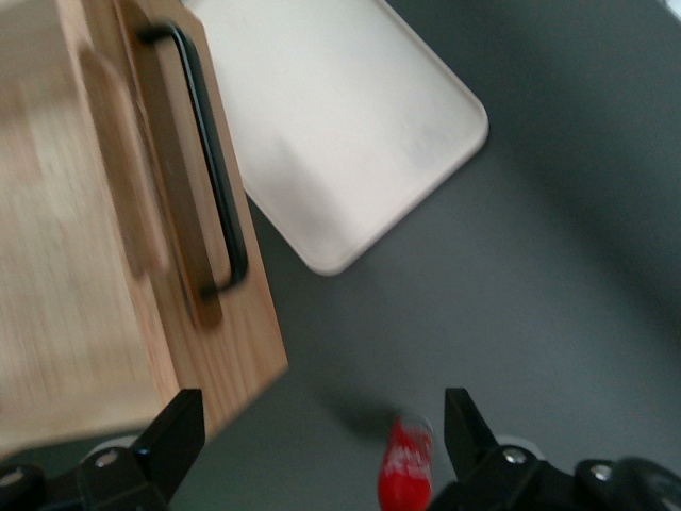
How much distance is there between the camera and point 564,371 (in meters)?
0.456

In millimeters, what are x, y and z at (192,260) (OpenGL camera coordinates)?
(-87, -2, -233)

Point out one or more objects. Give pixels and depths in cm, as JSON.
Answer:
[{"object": "small red can", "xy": [404, 473], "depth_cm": 38.8}]

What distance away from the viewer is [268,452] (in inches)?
21.57

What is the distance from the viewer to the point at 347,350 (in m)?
0.511

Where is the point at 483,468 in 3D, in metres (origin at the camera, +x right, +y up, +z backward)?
(0.031, -0.048, -0.092)

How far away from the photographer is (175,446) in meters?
0.118

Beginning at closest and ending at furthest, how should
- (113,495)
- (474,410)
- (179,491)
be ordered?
1. (113,495)
2. (474,410)
3. (179,491)

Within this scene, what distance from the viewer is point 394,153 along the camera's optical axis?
475 millimetres

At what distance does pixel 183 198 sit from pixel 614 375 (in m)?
0.470

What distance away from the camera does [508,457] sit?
94mm

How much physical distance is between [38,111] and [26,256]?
0.368 ft

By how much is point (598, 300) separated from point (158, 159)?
17.61 inches

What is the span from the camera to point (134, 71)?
8.83 inches

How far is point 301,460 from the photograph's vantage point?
53.8 centimetres

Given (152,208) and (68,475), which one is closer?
(68,475)

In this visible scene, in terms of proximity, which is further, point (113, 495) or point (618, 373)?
point (618, 373)

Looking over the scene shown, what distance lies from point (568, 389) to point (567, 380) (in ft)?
0.033
